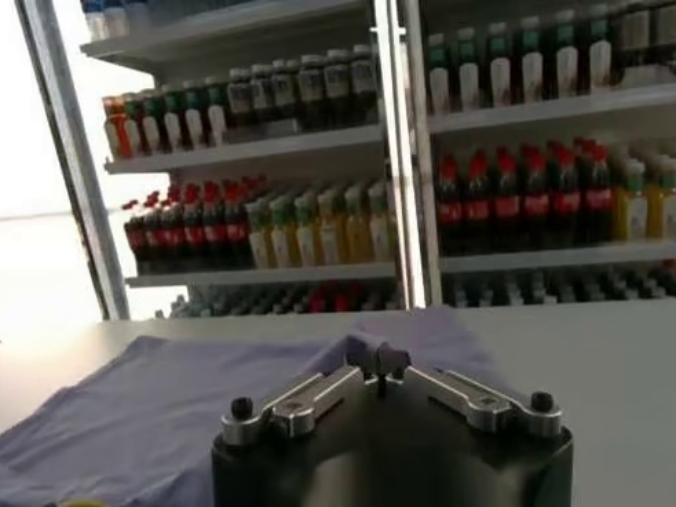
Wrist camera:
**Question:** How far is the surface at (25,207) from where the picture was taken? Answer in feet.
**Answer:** 7.9

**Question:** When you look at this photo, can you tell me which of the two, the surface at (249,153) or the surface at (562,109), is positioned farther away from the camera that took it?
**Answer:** surface at (249,153)

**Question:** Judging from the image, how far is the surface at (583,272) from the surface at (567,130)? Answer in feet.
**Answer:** 1.4

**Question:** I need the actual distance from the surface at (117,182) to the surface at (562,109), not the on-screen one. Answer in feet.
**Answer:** 6.3

